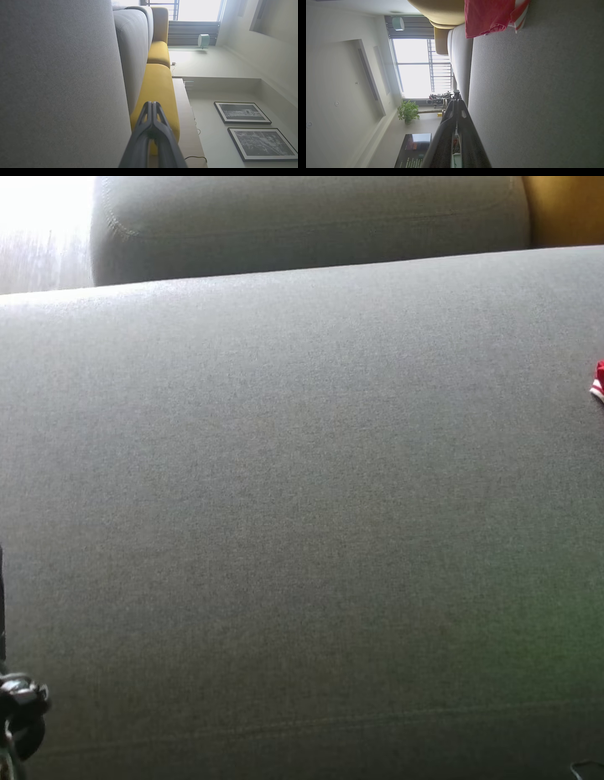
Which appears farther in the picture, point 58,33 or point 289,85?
point 289,85

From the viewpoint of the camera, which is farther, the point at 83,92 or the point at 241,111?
the point at 241,111

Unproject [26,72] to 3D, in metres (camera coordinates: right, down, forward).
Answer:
(-0.122, -0.011, 0.126)

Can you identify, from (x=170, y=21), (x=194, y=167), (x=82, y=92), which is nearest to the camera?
(x=82, y=92)

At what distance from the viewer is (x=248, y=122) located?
5.098 feet

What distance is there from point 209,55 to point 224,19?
1070 mm

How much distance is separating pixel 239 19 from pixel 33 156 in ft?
11.969

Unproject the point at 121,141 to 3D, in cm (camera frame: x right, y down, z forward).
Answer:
(-9.0, 19.0, 42.4)

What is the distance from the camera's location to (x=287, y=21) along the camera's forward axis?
174.6 cm

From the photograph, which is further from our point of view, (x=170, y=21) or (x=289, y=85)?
(x=170, y=21)

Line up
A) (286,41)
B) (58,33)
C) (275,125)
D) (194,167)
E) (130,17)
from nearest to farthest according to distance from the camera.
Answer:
(58,33)
(130,17)
(194,167)
(275,125)
(286,41)

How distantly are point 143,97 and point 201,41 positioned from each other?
2.697 metres

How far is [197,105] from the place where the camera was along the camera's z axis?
6.064 ft

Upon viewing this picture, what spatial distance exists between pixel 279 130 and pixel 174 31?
288.6 cm

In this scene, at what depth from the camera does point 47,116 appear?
15.2 centimetres

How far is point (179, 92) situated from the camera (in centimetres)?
171.7

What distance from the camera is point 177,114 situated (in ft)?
3.255

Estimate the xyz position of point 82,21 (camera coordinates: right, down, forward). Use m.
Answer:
(-0.108, -0.101, 0.210)

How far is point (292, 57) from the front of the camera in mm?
1613

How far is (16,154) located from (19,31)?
0.390 feet

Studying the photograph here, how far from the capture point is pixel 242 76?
6.639ft

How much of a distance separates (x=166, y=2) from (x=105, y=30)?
346.8cm

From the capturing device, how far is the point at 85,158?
0.228 m
